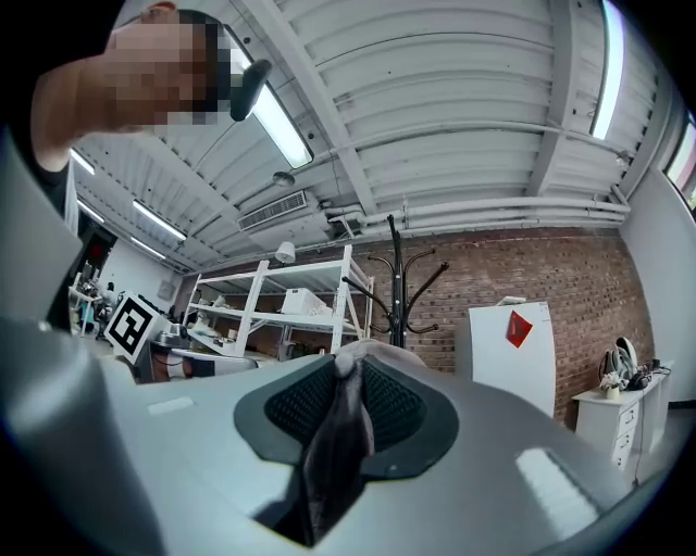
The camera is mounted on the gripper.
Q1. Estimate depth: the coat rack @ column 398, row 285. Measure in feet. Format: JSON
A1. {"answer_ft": 1.8}

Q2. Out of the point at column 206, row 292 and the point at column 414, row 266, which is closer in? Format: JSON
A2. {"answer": "point at column 414, row 266"}

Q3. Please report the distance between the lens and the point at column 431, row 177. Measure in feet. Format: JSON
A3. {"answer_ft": 4.7}

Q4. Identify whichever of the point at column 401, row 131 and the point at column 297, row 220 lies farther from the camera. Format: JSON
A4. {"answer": "point at column 297, row 220"}

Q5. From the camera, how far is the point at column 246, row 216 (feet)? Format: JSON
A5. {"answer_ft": 6.4}

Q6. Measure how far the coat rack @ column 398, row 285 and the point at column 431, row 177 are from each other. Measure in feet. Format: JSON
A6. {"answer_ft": 4.9}

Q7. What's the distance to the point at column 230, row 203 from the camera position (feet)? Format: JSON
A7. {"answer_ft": 5.6}

